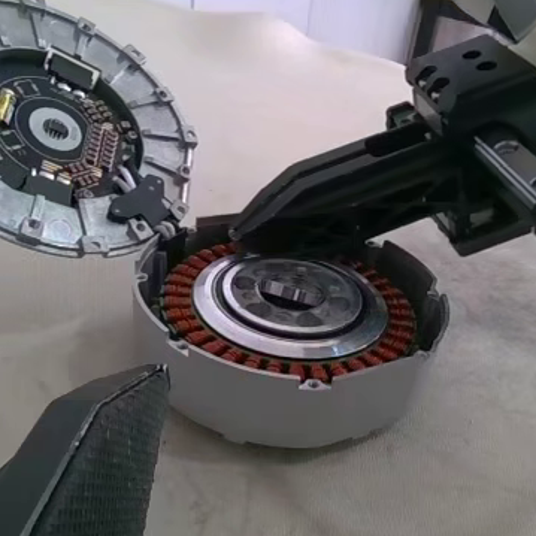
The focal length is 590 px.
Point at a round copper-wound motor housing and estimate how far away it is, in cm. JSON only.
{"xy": [312, 396], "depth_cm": 15.1}
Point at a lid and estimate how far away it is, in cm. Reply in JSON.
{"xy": [36, 124], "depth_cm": 16.3}
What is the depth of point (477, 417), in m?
0.182
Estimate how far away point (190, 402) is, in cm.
16.1
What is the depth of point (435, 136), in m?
0.178
